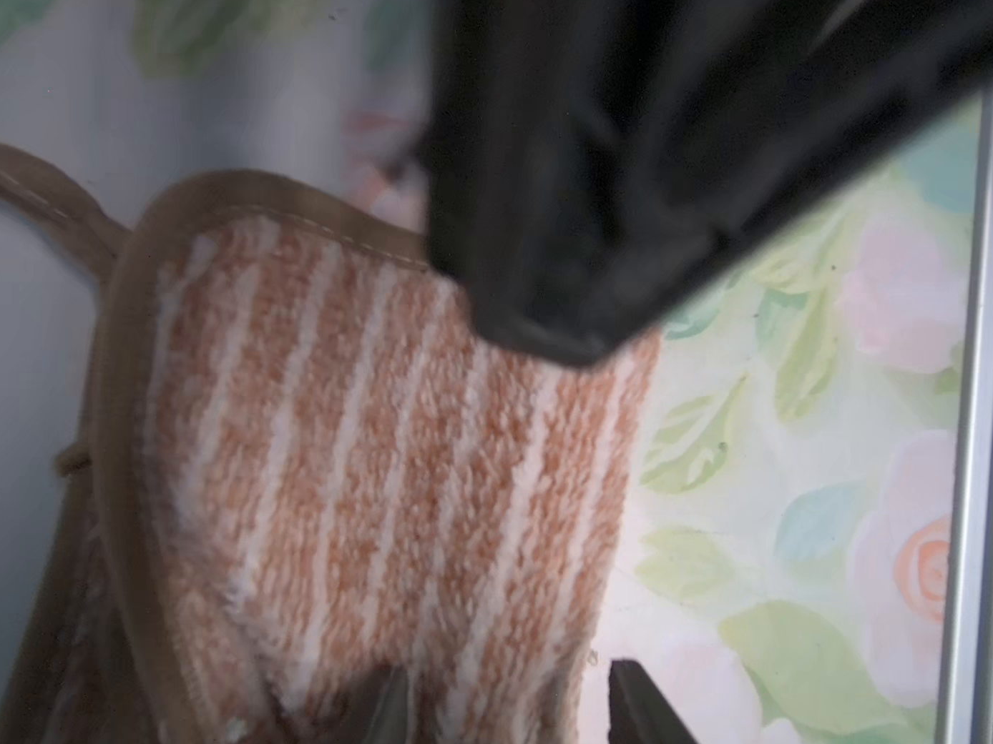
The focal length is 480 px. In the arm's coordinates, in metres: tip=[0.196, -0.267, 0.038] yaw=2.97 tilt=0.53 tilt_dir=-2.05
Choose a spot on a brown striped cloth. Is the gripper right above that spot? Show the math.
Brown striped cloth: at (344, 490)
Where the gripper would land: (512, 657)
Offset right in the image ≈ -0.031 m
Offset up in the image ≈ 0.033 m
Image right, in the arm's axes = (cos(yaw), sin(yaw)) = (cos(2.97), sin(2.97)) = (-0.985, 0.171)
Image up, in the arm's axes = (-sin(yaw), cos(yaw)) = (-0.171, -0.985)
Move = offset right × image right + offset up × image up = -0.031 × (-0.985, 0.171) + 0.033 × (-0.171, -0.985) = (0.025, -0.038) m
Goal = tip + move = (0.196, -0.267) + (0.025, -0.038) = (0.221, -0.305) m
Length of the move = √(0.025² + (-0.038)²) = 0.045 m
Lined up (within 0.02 m)? 0.045 ≥ 0.02, so no
